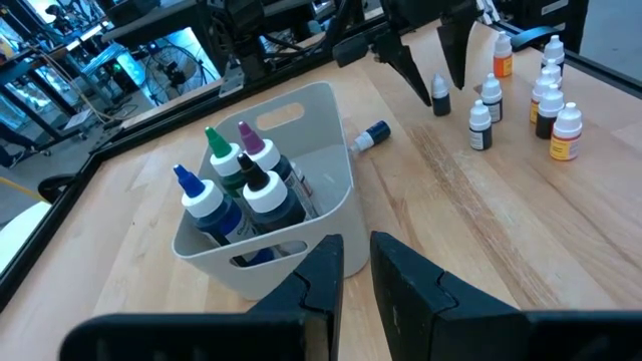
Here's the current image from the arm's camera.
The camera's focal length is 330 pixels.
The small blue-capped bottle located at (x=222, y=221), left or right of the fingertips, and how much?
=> Around 8.4 cm left.
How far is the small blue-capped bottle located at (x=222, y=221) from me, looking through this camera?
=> Around 23.7 cm.
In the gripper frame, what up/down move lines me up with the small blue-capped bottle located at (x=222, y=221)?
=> Move the gripper 5.1 cm down.
